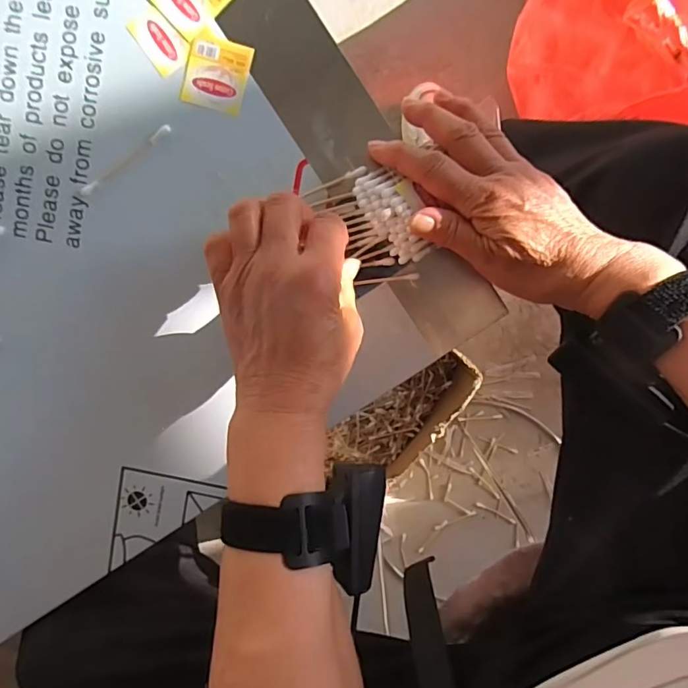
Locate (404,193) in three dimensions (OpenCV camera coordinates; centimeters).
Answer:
(3.8, -9.4, 30.6)

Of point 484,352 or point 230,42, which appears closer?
point 230,42

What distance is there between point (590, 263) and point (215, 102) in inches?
9.96

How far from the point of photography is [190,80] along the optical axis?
0.319 metres

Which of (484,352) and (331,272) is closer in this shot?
(331,272)

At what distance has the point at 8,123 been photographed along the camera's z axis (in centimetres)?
32.6

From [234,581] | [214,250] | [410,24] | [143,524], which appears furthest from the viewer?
[410,24]

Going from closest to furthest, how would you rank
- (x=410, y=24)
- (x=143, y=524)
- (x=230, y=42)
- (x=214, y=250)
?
(x=214, y=250)
(x=230, y=42)
(x=143, y=524)
(x=410, y=24)

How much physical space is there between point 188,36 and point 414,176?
17.4 cm

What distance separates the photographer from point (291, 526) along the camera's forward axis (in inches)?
9.58

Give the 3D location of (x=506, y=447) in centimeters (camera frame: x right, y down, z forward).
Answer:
(26.6, 17.0, 80.2)

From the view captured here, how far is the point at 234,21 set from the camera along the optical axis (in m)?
0.315

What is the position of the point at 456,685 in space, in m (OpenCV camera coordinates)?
(0.069, 0.208, 0.299)

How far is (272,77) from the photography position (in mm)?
318

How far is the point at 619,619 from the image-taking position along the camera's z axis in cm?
28.0

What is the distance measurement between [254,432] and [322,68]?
23.4cm

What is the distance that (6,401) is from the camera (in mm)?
356

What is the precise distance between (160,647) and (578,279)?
394mm

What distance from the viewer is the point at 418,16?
74.0 cm

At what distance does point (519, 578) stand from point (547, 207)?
0.903 feet

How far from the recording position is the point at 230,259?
0.277 metres

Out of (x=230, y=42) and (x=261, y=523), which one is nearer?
(x=261, y=523)
